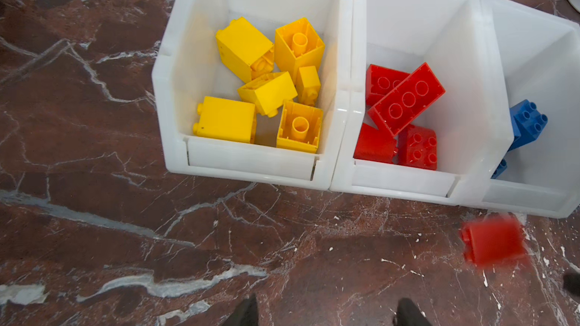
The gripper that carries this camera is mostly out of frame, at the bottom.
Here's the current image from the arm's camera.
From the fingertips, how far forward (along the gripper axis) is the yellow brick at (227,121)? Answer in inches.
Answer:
5.0 inches.
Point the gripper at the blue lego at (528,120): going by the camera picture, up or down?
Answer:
Up.
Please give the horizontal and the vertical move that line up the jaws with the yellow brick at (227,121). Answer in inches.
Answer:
Left: 3.0 inches, then up: 1.2 inches.
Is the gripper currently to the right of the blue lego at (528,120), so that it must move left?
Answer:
Nope.
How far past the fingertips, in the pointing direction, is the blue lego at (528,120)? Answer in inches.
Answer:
7.3 inches.
